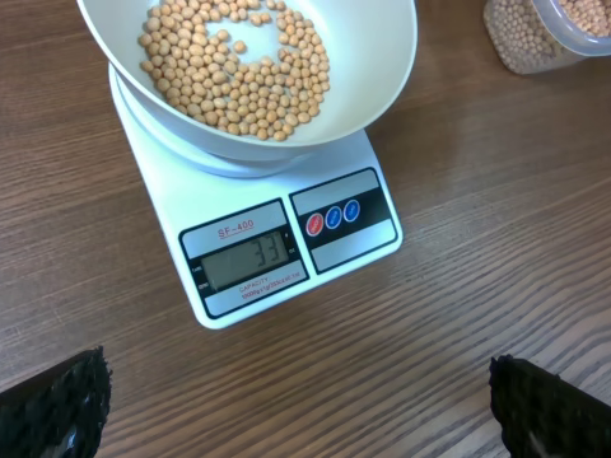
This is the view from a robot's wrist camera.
[request] What depth would a depth sensor at the camera report for the surface at 610,275 in cm? Number only.
[reply] 37.0
[request] What depth would a depth sensor at the camera report for the surface at 485,195 in cm? Number only.
[reply] 34.4
[request] What depth would a depth sensor at the camera report for the surface at 222,235 in cm? Number only.
[reply] 25.0
[request] What depth would a depth sensor at the camera report for the surface at 592,153 in cm? Number only.
[reply] 39.6
[request] What depth would a depth sensor at the camera report for the surface at 489,224 in cm? Number only.
[reply] 33.9
